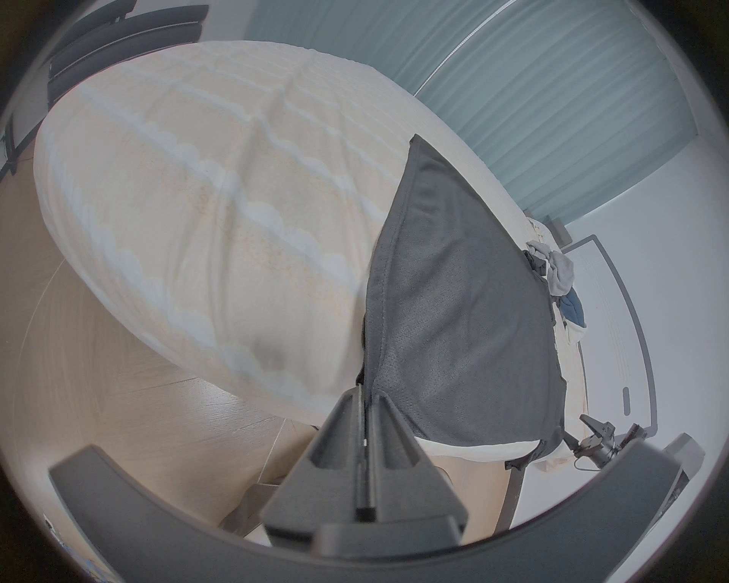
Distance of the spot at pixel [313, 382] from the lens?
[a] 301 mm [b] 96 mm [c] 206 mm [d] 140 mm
[b] 96 mm
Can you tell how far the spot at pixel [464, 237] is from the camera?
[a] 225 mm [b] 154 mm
[a] 225 mm
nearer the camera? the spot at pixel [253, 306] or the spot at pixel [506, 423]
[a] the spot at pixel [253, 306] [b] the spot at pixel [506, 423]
[a] the spot at pixel [253, 306]
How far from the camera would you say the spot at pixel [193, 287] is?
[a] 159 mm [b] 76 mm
[b] 76 mm
